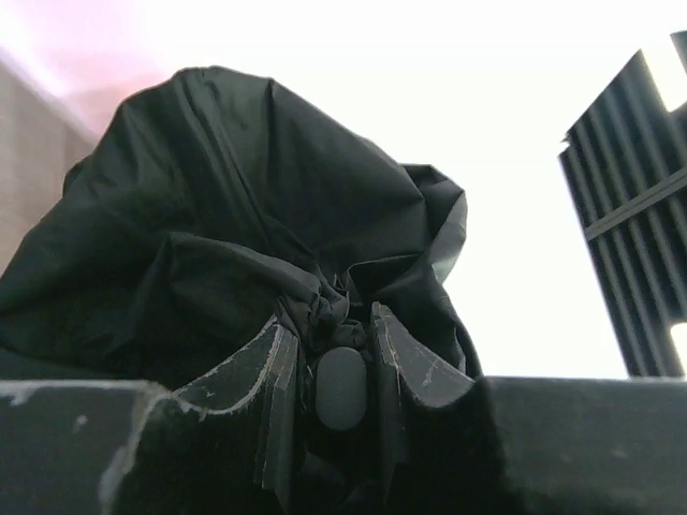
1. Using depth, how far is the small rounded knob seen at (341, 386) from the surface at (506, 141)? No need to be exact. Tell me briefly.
I'd say 96 centimeters.
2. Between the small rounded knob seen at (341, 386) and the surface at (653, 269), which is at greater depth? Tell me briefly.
the surface at (653, 269)
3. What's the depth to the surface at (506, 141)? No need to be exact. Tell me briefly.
The surface at (506, 141) sits about 95 centimeters away.
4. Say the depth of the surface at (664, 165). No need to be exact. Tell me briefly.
158 centimeters, roughly.
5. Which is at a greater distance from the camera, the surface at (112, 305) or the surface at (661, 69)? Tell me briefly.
The surface at (661, 69) is the more distant one.
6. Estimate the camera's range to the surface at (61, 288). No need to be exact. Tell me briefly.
I'd say 18 centimeters.
